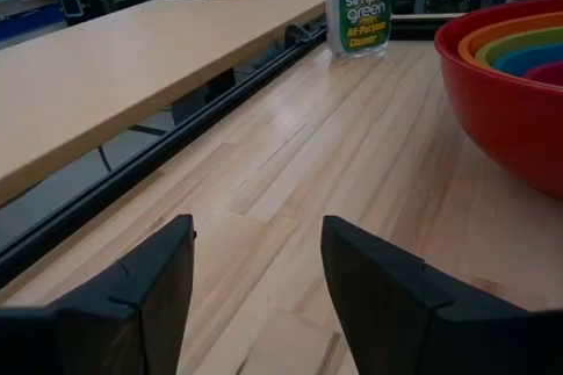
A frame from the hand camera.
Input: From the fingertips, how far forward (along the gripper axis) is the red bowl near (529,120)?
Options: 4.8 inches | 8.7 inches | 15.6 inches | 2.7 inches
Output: 4.8 inches
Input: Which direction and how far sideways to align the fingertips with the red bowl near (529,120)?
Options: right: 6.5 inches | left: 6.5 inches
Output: right: 6.5 inches
